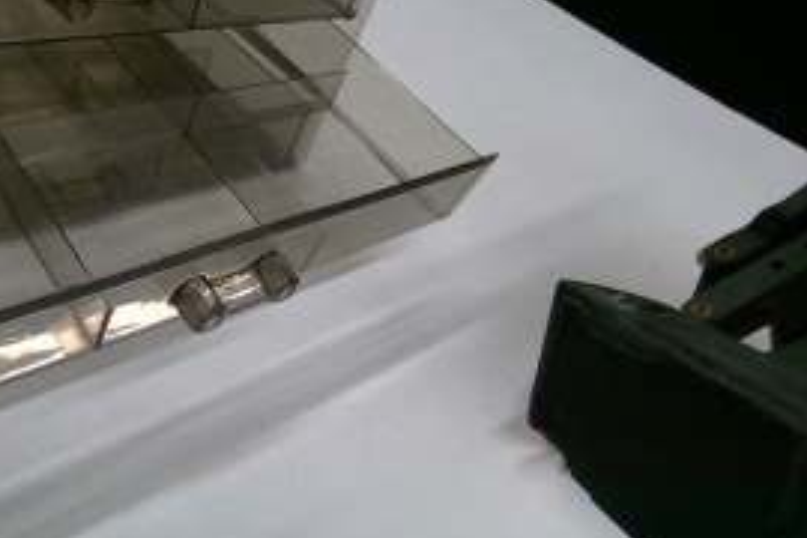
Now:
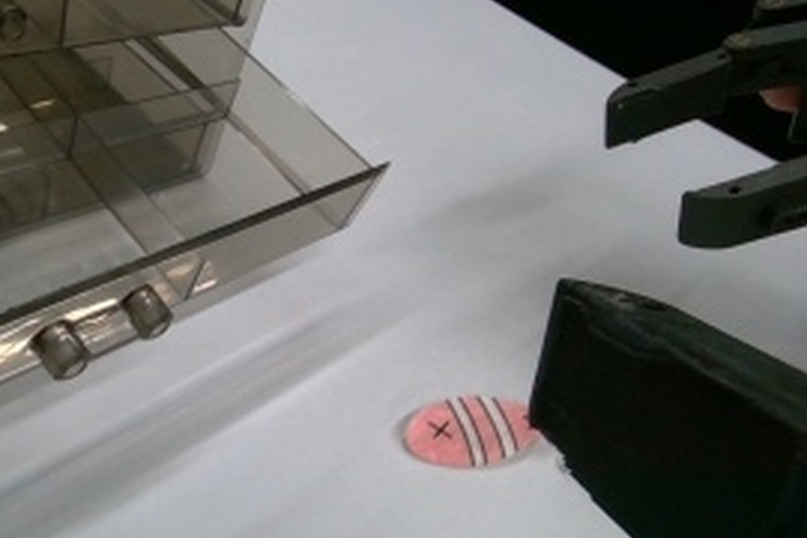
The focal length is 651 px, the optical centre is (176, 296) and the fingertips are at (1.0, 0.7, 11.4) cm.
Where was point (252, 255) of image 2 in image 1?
[362, 234]
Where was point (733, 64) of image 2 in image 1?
out of view
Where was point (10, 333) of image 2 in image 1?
[159, 282]
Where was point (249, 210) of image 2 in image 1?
[357, 192]
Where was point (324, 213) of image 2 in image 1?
[424, 202]
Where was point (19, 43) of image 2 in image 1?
[159, 20]
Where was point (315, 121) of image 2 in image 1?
[423, 111]
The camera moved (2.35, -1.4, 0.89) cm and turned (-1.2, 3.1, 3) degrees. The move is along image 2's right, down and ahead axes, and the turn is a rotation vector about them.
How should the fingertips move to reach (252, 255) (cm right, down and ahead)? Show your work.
Same point in image 1: (362, 234)
Lens distortion: small
Corrected for the turn = (362, 234) rotated by (1.2, -3.1, -3) degrees = (321, 213)
Disparity in x = 321 − 252 = 69 px
Pixels from centre = 321 − 176 = 145 px
Depth = (focal length × move right − pixels from centre × move ahead) ÷ disparity = (651 × 2.35 − 145 × 0.89) ÷ 69 = (1529.85 − 129.05) ÷ 69 = 1400.8 ÷ 69 = 20.3 cm
Right of the camera = (x − centre x) × depth ÷ focal length = (252 − 176) × 20.3 ÷ 651 = 2.4 cm
Down from the camera = (y − centre y) × depth ÷ focal length = (255 − 296) × 20.3 ÷ 651 = -1.3 cm
Offset = (right, down, depth) − fingertips = (2.4, -1.3, 20.3) − (1.0, 0.7, 11.4) = (1.4, -2.0, 8.9) cm
Between the fingers? no
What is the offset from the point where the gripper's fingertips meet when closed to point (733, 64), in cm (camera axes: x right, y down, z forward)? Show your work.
Same point in image 1: out of view, so can't triangulate
Depth ≈ 23.1 cm
Right of the camera ≈ 20.0 cm
Down from the camera ≈ -8.3 cm
Offset = (right, down, depth) − fingertips = (20.0, -8.3, 23.1) − (1.0, 0.7, 11.4) = (19.0, -9.0, 11.7) cm
Between the fingers? no
